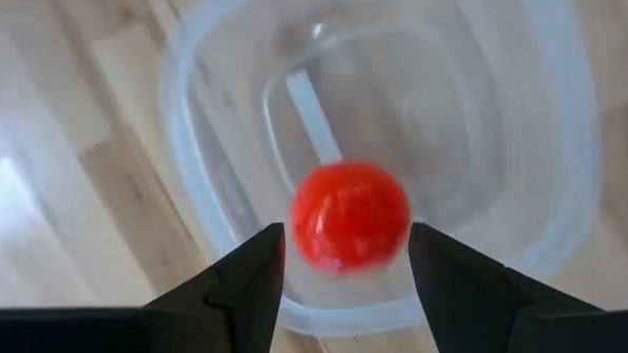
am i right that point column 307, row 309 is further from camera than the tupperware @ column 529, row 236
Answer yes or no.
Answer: yes
